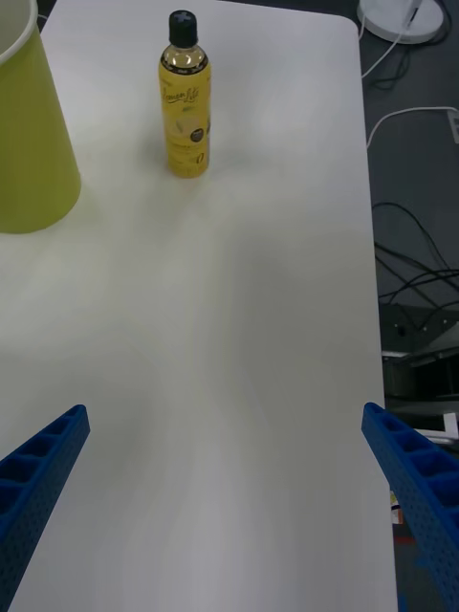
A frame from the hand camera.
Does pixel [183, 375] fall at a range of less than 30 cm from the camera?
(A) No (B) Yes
A
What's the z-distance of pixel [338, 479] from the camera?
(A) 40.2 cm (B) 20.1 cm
A
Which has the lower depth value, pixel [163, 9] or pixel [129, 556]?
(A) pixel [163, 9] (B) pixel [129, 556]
B
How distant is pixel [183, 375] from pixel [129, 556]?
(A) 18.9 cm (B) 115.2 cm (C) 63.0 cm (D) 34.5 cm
A
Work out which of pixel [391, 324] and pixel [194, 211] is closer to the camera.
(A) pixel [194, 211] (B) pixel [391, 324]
A
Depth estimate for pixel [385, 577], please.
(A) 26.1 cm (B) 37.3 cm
B
